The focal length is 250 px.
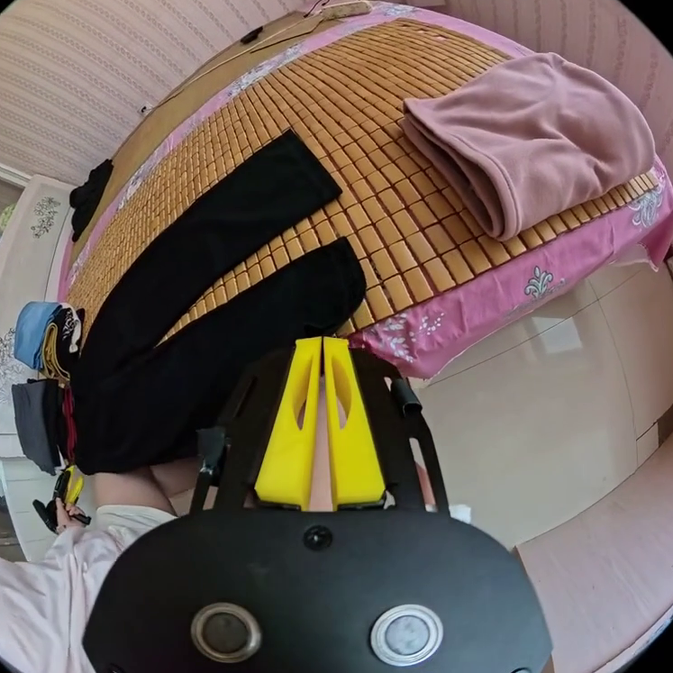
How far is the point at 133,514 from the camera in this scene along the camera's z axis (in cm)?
29.6

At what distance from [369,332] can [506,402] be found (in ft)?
1.92

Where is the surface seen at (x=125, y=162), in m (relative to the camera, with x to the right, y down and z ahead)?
(-0.979, -0.837, 0.757)

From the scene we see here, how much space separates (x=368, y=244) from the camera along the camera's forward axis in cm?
26.8

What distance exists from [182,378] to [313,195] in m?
0.32

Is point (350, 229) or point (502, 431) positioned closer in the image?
point (350, 229)

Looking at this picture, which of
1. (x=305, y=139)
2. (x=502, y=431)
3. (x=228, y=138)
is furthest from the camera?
(x=502, y=431)

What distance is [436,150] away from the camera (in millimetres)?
235

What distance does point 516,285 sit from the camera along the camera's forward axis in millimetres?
226

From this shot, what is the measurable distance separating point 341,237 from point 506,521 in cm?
86.1

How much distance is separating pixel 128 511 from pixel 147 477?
134 millimetres

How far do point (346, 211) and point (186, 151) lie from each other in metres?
0.57

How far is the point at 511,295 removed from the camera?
9.16 inches

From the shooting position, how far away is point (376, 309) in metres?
0.26

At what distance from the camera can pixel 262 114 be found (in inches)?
15.63

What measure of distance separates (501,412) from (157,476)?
3.058ft

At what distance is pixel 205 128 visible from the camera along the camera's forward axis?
48.3 centimetres

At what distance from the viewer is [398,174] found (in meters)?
0.27

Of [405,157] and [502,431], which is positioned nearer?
[405,157]

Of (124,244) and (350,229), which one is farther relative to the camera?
(124,244)

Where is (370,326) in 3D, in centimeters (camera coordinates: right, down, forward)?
(3.5, -1.0, 25.7)

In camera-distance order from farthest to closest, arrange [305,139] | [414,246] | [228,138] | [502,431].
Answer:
[502,431] > [228,138] > [305,139] > [414,246]

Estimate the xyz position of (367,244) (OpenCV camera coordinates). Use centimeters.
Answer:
(3.5, -10.1, 26.9)
